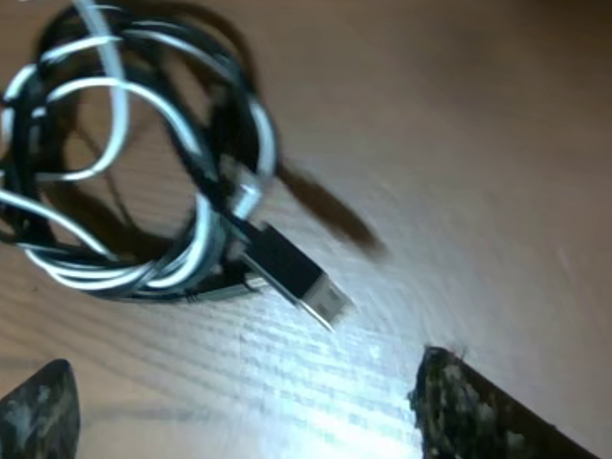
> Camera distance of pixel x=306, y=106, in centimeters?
19.7
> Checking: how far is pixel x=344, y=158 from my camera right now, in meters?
0.197
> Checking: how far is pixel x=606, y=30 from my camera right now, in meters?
0.168
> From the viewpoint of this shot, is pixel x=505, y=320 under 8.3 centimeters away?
no
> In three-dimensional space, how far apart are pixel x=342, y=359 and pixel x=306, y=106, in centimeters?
9.6
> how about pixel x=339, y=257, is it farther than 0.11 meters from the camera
yes
